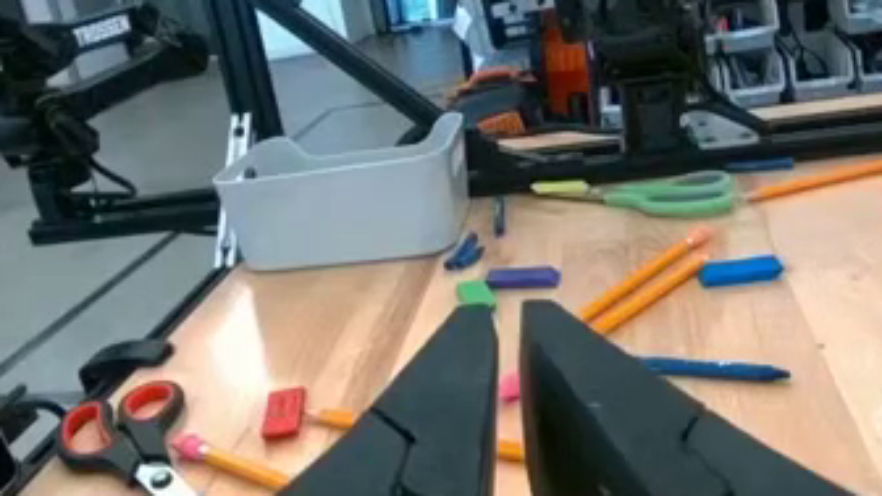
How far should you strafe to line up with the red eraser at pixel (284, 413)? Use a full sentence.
Seen from the wrist camera, the red eraser at pixel (284, 413) is offset from the fingertips by 85 mm to the left.
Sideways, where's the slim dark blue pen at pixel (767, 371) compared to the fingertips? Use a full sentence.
Relative to the jaws, the side-to-side position of the slim dark blue pen at pixel (767, 371) is 162 mm to the right.
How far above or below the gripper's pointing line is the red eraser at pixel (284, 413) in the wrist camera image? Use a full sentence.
The up/down offset of the red eraser at pixel (284, 413) from the tool axis, in the gripper's own frame, is 224 mm down.
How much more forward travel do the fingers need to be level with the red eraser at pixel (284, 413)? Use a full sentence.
Along the tool axis, the red eraser at pixel (284, 413) sits beyond the tool tip by 299 mm.
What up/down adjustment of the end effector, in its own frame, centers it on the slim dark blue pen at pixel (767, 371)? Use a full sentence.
Looking through the wrist camera, the vertical separation between the gripper's forward line and the slim dark blue pen at pixel (767, 371) is 176 mm down.
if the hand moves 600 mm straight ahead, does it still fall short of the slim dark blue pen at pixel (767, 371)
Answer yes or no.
No.
